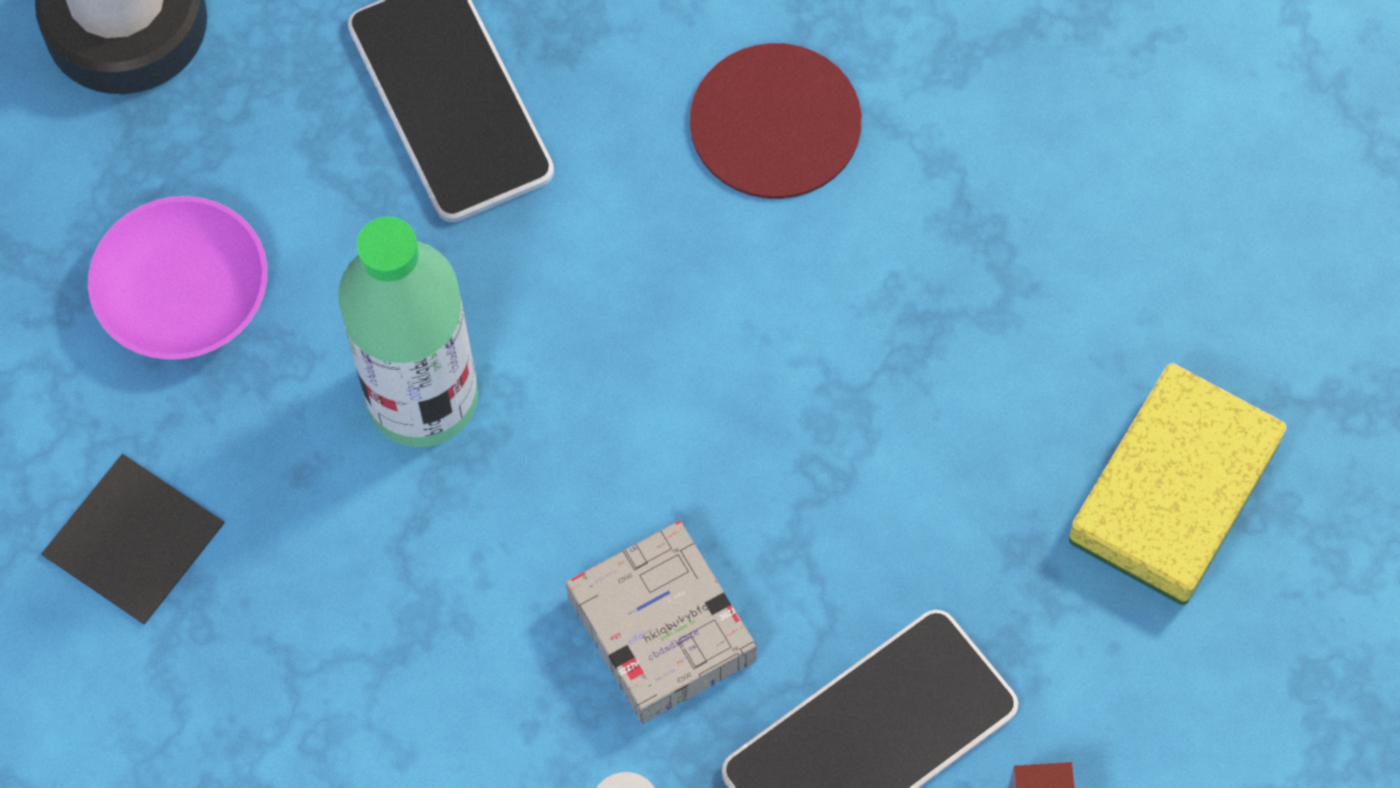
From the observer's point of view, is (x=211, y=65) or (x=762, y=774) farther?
(x=211, y=65)

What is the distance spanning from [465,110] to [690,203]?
0.461ft

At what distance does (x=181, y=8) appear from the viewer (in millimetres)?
1900

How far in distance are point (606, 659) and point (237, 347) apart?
0.920 ft

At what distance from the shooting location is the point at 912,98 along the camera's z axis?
75.23 inches

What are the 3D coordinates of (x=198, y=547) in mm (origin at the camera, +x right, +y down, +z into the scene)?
(-273, 83, 1807)

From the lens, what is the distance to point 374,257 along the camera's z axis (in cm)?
166.0

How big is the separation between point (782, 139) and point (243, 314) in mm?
321

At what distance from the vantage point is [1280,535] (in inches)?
71.05

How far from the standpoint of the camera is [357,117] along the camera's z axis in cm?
191.1

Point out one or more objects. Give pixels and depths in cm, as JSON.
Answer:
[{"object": "tile", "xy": [133, 538], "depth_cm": 181.0}]

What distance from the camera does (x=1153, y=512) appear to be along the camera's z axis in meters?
1.78

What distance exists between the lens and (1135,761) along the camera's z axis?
1757 millimetres

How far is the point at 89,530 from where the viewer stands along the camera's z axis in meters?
1.81

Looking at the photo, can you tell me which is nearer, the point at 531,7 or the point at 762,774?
the point at 762,774

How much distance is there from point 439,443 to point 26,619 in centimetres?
24.2

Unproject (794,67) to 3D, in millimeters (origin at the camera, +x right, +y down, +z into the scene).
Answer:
(54, -188, 1915)
